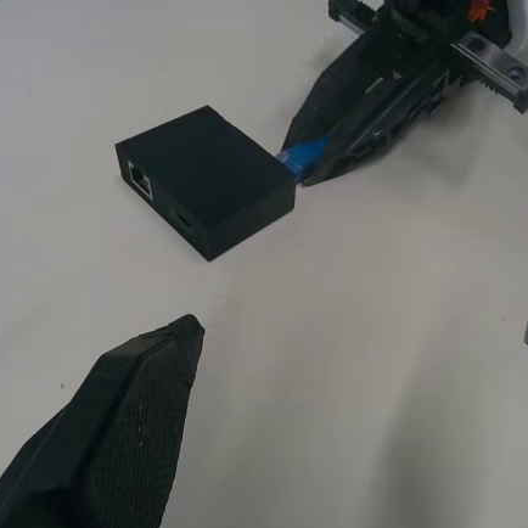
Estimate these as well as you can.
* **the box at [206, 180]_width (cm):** 6
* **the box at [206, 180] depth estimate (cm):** 18
